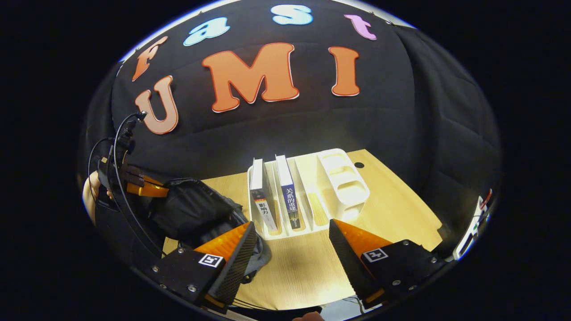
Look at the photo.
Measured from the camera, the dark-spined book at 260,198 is 34.1 cm away.
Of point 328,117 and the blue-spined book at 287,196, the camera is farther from point 328,117.
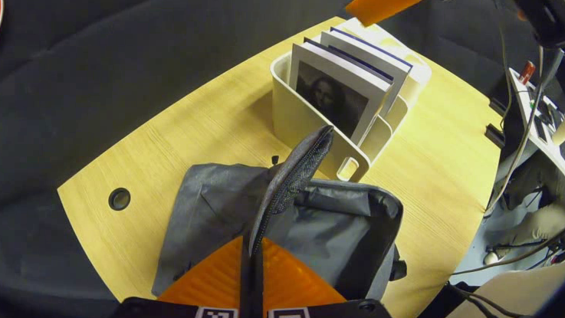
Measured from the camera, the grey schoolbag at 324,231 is 39.6 cm away.
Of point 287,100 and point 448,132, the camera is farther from point 448,132.
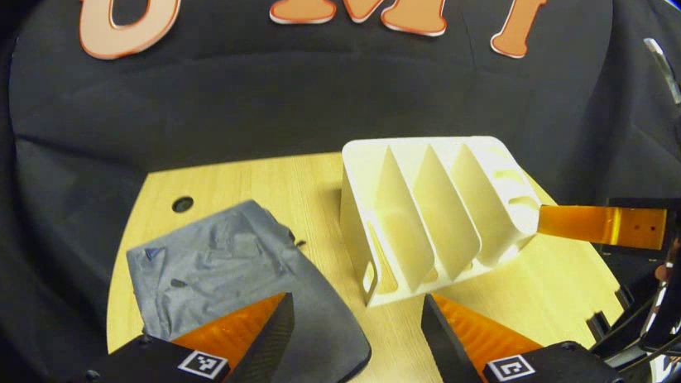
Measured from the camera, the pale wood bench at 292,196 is 58.9 cm away.
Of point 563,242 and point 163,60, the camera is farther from point 563,242.
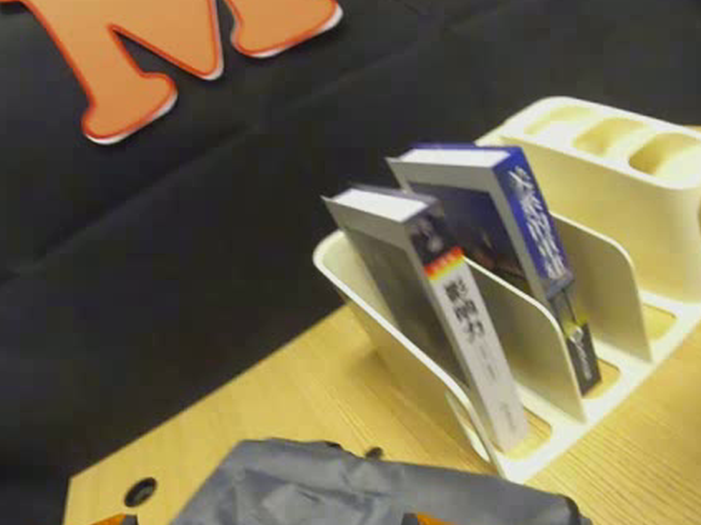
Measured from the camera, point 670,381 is 40.3 cm away.
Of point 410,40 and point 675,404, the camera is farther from point 410,40.
